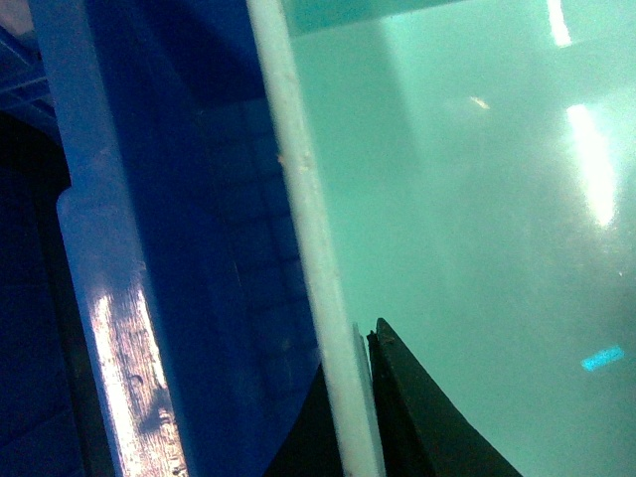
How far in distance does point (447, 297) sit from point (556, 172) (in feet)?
0.22

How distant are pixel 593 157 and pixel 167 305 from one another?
17.1 cm

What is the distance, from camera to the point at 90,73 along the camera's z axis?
124mm

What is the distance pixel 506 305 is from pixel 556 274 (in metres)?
0.02

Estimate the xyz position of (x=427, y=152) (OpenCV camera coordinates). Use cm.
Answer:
(4.0, -3.8, 16.0)

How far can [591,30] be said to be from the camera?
170 millimetres

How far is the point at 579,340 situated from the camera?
15.8 centimetres

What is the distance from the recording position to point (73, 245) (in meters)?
0.12

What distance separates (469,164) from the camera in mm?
159

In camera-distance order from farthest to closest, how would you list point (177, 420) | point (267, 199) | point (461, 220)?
point (267, 199), point (461, 220), point (177, 420)

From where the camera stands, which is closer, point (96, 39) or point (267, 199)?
point (96, 39)

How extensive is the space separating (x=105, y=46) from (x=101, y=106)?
2.5cm

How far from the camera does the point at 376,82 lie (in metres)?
0.16

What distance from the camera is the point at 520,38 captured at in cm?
15.9

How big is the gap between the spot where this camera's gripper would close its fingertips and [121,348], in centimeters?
6.9

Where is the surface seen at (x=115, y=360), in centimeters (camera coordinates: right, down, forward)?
(-6.0, 3.2, 11.3)

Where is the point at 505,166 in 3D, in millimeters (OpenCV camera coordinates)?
(70, -32, 160)

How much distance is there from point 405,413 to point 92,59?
135mm

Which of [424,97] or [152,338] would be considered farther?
[424,97]

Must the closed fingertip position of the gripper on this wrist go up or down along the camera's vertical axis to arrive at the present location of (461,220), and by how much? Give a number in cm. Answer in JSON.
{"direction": "up", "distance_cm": 3.3}

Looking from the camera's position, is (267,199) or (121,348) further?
(267,199)

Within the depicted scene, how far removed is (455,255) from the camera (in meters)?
0.16

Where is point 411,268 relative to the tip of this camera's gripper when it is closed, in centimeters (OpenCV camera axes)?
(2.4, -1.4, 5.8)

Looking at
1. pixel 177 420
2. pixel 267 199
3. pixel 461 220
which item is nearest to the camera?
pixel 177 420

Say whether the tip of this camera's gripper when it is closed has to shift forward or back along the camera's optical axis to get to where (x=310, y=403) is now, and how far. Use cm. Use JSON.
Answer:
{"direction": "back", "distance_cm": 2.9}

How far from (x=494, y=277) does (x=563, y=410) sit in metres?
0.06

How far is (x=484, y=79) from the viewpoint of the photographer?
0.16m
